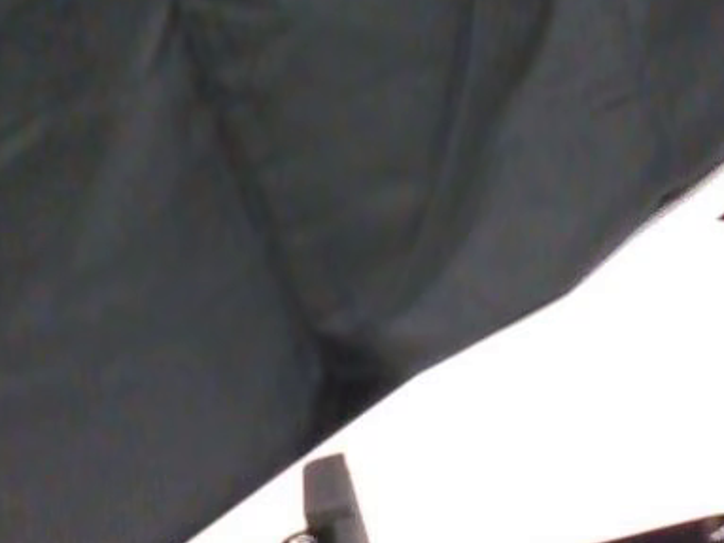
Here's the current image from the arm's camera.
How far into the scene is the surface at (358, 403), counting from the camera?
49.6 cm

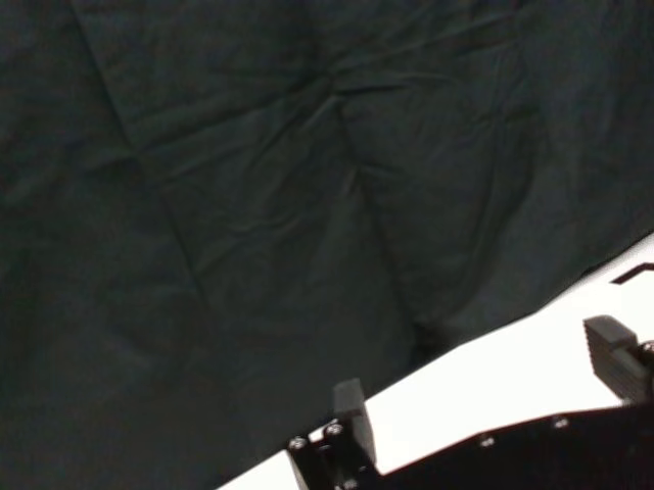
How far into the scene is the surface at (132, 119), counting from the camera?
40.7 cm

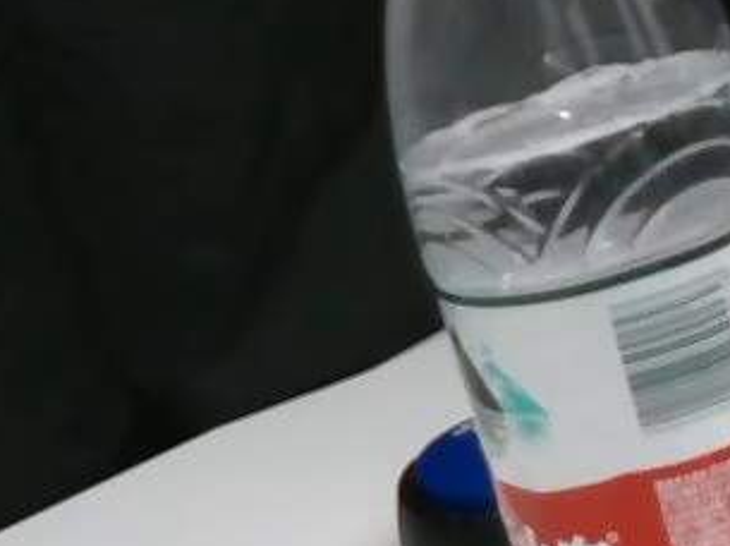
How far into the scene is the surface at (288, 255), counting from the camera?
64.6 cm

